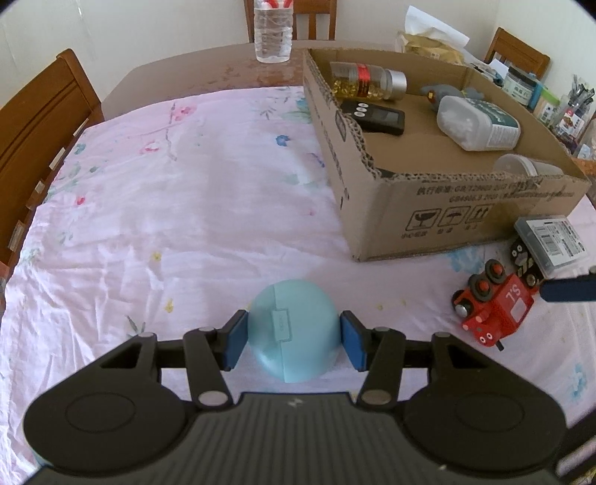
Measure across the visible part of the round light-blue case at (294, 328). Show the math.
True span ≈ 5.5 cm
Edge pixels: (294, 279), (294, 383)
Span in pixels = 383 − 279 = 104 px
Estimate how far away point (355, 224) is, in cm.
16.3
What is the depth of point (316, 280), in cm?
17.6
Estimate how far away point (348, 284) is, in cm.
17.5
